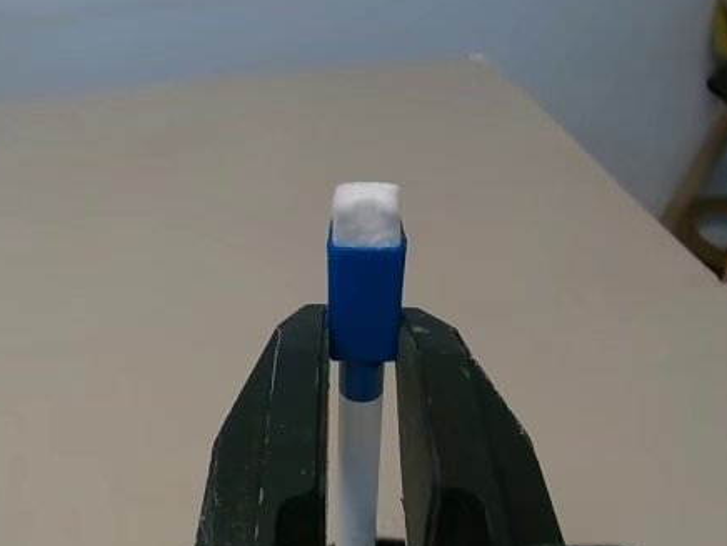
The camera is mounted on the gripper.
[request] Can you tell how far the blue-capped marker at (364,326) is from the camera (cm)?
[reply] 12.8 centimetres
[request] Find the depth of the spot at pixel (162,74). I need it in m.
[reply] 1.330 metres
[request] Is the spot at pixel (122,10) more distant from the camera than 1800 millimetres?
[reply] No
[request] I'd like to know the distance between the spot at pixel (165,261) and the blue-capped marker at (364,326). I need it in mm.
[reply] 460 millimetres
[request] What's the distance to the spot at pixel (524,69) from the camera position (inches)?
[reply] 57.4 inches
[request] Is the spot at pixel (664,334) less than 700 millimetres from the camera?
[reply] Yes
